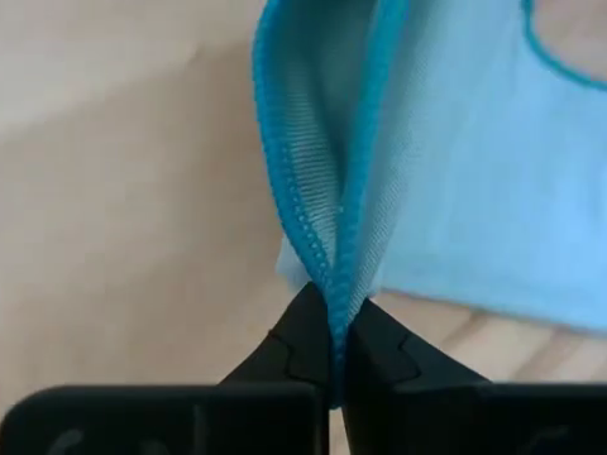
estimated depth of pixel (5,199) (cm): 15.0
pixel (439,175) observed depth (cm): 23.5
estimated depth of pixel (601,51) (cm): 29.9
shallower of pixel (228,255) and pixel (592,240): pixel (228,255)
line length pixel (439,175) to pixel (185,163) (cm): 14.1
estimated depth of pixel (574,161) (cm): 28.0
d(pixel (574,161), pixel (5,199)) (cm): 32.5
